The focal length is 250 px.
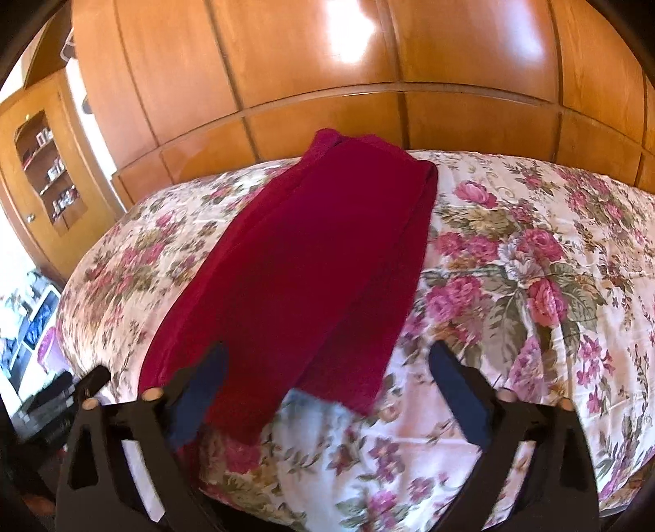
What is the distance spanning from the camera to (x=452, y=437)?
11.9 cm

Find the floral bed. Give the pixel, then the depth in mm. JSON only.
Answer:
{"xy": [527, 372], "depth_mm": 129}

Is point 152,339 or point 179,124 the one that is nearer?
point 152,339

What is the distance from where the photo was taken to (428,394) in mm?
145

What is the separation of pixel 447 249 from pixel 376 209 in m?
0.088

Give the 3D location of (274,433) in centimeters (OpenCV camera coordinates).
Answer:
(-3.6, 11.1, 14.7)

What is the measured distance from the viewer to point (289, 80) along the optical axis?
443 mm

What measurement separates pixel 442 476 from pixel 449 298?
0.140 meters

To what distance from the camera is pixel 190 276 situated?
30.0cm

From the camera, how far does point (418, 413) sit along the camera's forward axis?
137mm

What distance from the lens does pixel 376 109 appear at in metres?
0.457

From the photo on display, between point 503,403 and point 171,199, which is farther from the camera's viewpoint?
point 171,199

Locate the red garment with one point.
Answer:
(295, 262)

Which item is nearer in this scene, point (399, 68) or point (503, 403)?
point (503, 403)

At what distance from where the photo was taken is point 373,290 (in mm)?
203

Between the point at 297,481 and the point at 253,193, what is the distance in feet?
1.416

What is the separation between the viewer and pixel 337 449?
132mm

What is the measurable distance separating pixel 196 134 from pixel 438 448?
32.77 inches

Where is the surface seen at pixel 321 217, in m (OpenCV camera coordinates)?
(-0.005, -0.056, 0.247)
